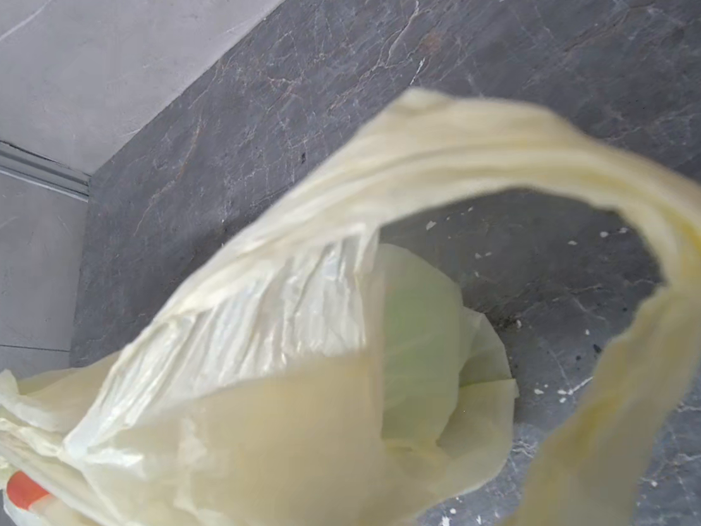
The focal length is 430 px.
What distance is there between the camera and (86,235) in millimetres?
672

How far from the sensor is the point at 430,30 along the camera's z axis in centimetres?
31.1

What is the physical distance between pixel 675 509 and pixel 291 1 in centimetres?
45.5

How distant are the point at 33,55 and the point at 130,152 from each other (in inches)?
5.88

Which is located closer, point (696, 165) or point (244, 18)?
point (696, 165)

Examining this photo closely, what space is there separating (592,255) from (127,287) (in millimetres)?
519

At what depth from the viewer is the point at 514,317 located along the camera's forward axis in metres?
0.232

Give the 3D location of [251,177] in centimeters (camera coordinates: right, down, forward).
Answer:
(-9.7, -7.6, 40.9)

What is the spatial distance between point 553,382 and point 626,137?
11.7 centimetres

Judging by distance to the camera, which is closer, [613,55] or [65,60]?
[613,55]

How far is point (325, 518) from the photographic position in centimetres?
8.2

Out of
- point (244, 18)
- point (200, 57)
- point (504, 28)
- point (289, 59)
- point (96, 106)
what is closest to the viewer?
point (504, 28)

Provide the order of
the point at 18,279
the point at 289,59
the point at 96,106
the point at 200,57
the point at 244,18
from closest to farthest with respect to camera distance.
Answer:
the point at 289,59
the point at 244,18
the point at 200,57
the point at 96,106
the point at 18,279

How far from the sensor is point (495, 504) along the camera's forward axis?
8.53 inches

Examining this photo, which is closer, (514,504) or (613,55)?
(514,504)

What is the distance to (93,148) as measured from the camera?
683mm

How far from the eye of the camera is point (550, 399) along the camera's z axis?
214 mm

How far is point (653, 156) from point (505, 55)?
0.104 metres

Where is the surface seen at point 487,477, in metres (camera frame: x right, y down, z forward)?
(0.068, 0.101, 0.213)

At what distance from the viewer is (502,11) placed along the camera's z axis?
0.279m

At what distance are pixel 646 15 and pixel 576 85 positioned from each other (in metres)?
0.039

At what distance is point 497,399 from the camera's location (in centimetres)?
21.8

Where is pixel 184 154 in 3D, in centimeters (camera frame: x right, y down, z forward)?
(-20.0, -12.0, 50.5)
